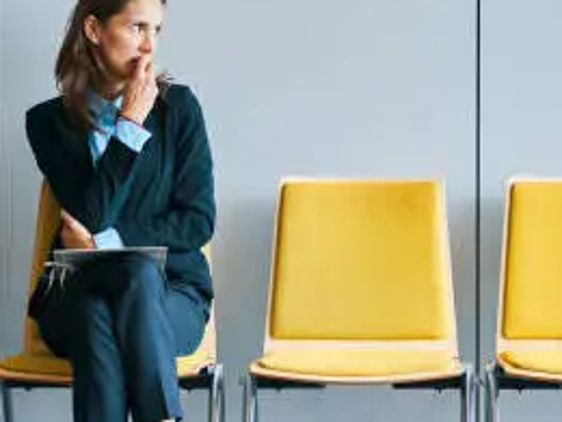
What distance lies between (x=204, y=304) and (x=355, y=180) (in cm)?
56

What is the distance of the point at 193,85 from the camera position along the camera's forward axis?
360 cm

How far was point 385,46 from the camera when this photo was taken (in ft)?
11.7

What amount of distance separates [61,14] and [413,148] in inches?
42.1

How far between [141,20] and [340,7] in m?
0.66

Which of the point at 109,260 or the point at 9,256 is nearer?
the point at 109,260

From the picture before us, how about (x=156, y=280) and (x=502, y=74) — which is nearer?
(x=156, y=280)

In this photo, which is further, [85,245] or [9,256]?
[9,256]

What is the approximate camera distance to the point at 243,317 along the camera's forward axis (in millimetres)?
3596

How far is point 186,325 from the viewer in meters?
3.05

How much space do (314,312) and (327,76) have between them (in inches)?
26.7

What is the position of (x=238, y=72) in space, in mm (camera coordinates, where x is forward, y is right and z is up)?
(3592, -118, 389)

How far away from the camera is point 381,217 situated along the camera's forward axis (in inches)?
134

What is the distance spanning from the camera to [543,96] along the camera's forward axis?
352 cm

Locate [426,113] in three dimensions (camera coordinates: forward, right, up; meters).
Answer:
(3.55, 0.41, 0.27)

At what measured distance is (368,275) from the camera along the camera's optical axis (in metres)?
3.38

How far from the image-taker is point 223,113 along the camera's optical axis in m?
3.60

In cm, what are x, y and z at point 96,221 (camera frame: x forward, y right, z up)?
(313, -45, -3)

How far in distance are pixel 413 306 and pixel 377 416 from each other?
0.40 m

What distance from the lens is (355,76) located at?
3569mm

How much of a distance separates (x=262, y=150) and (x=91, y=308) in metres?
0.92
